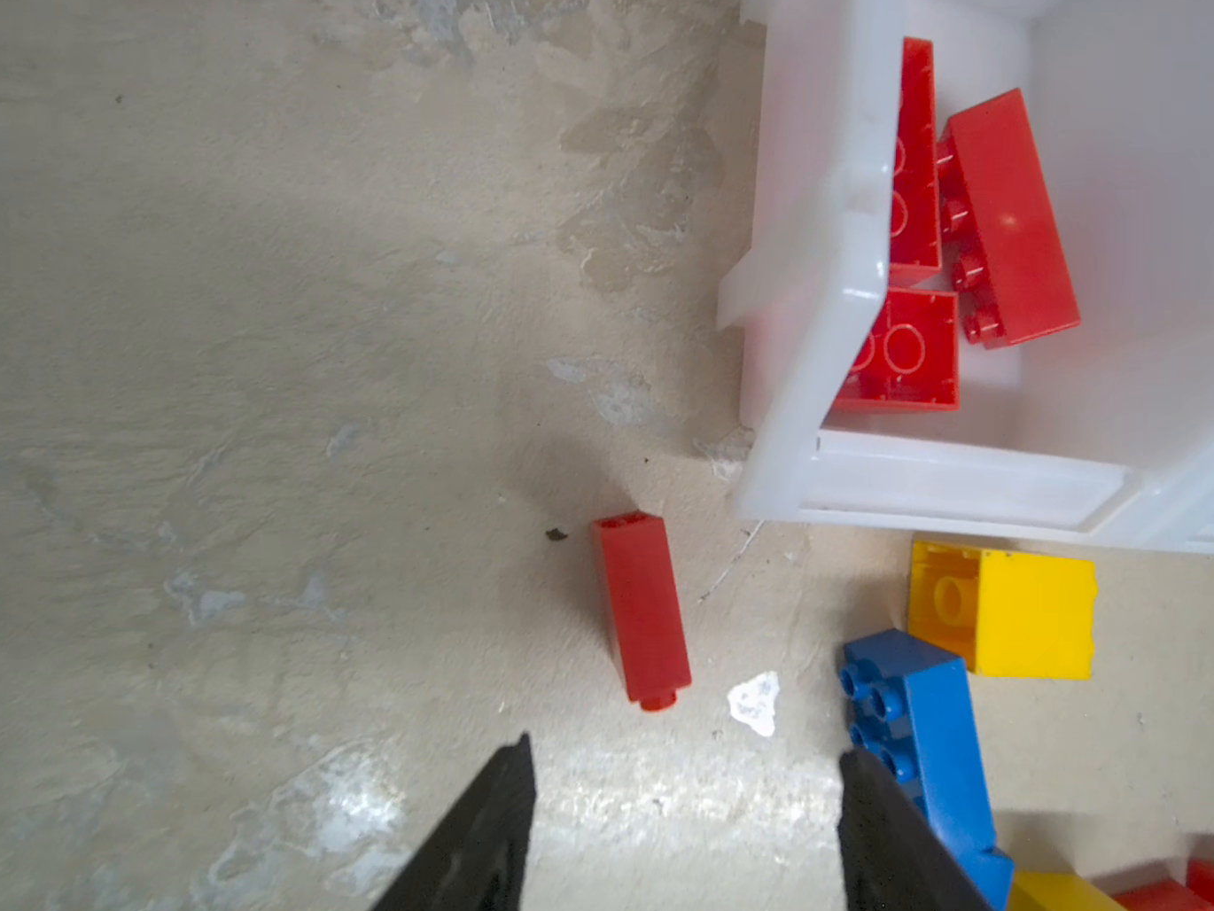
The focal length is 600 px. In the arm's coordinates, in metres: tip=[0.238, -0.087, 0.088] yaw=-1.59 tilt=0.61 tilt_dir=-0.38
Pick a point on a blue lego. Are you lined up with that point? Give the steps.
Blue lego: pixel (904, 678)
Spot straight below the gripper: (636, 702)
Gap right in the picture ≈ 0.071 m
Gap up in the picture ≈ 0.000 m
Picture right, in the arm's axes = (cos(yaw), sin(yaw)) = (cos(-1.59), sin(-1.59)) = (-0.019, -1.000)
Picture up, in the arm's axes = (-sin(yaw), cos(yaw)) = (1.000, -0.019)
Move = gap right × picture right + gap up × picture up = 0.071 × (-0.019, -1.000) + 0.000 × (1.000, -0.019) = (-0.001, -0.071) m
Goal = tip + move = (0.238, -0.087) + (-0.001, -0.071) = (0.237, -0.158) m
Length of the move = √((-0.001)² + (-0.071)²) = 0.071 m
Lined up (within 0.02 m)? 0.071 ≥ 0.02, so no
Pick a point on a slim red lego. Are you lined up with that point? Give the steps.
Slim red lego: pixel (632, 545)
Spot straight below the gripper: (636, 702)
Gap right in the picture ≈ -0.002 m
Gap up in the picture ≈ 0.034 m
Picture right, in the arm's axes = (cos(yaw), sin(yaw)) = (cos(-1.59), sin(-1.59)) = (-0.019, -1.000)
Picture up, in the arm's axes = (-sin(yaw), cos(yaw)) = (1.000, -0.019)
Move = gap right × picture right + gap up × picture up = -0.002 × (-0.019, -1.000) + 0.034 × (1.000, -0.019) = (0.034, 0.001) m
Goal = tip + move = (0.238, -0.087) + (0.034, 0.001) = (0.272, -0.086) m
Length of the move = √(0.034² + 0.001²) = 0.034 m
Lined up (within 0.02 m)? 0.034 ≥ 0.02, so no
